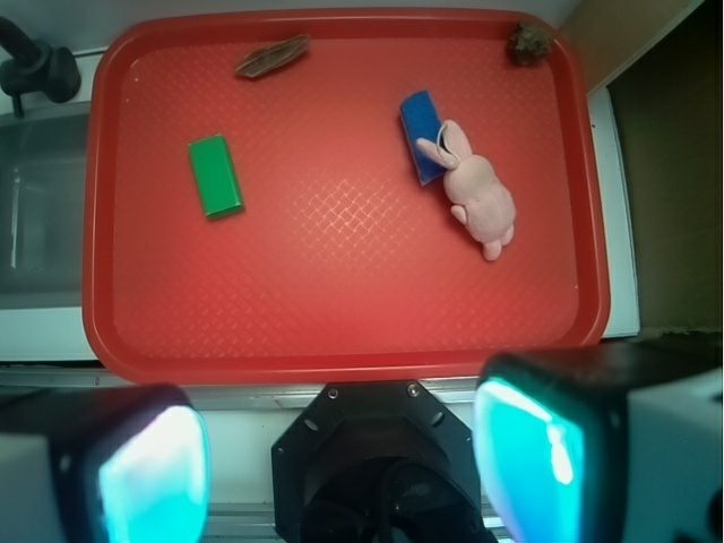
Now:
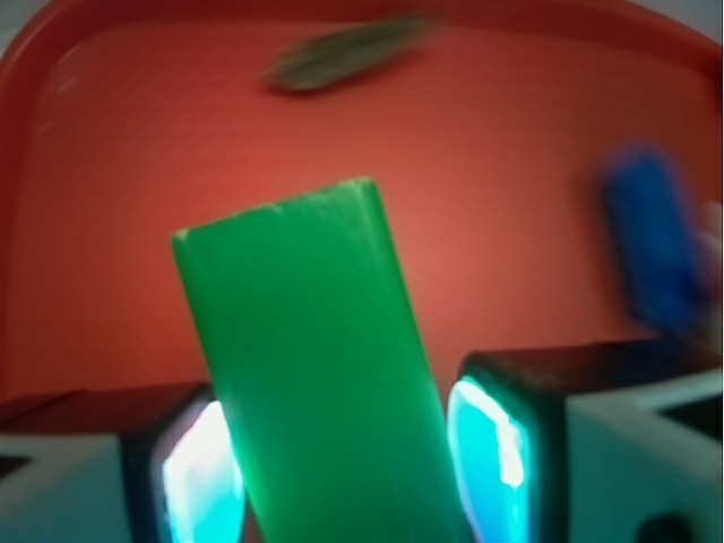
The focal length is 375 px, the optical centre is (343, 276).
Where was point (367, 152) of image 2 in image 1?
[282, 106]
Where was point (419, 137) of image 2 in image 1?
[308, 97]
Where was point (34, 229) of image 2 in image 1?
[125, 147]
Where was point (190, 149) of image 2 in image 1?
[199, 108]
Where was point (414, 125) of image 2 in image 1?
[306, 92]
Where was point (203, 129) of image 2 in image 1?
[205, 98]
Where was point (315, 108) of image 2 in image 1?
[258, 86]
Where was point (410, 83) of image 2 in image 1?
[304, 71]
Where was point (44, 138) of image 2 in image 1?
[127, 104]
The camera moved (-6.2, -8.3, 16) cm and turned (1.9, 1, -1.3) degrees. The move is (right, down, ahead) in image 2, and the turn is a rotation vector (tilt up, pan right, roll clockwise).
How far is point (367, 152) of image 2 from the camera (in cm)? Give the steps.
Match in image 1: (282, 106)
Lens distortion: small
Without the rotation = (282, 106) rotated by (-1.9, -1, 1.3) degrees = (280, 119)
Disparity in x = 280 - 367 = -87 px
Pixels from centre = 280 - 343 = -63 px
Depth = (focal length * move right - pixels from centre * move ahead) / disparity = (375 * (-6.2) - (-63) * 16) / (-87) = (-2325 - (-1008)) / (-87) = -1317 / (-87) = 15.1 cm
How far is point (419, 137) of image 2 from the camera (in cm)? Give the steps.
Match in image 1: (308, 97)
Lens distortion: small
Without the rotation = (308, 97) rotated by (-1.9, -1, 1.3) degrees = (306, 111)
Disparity in x = 306 - 419 = -113 px
Pixels from centre = 306 - 343 = -37 px
Depth = (focal length * move right - pixels from centre * move ahead) / disparity = (375 * (-6.2) - (-37) * 16) / (-113) = (-2325 - (-592)) / (-113) = -1733 / (-113) = 15.3 cm
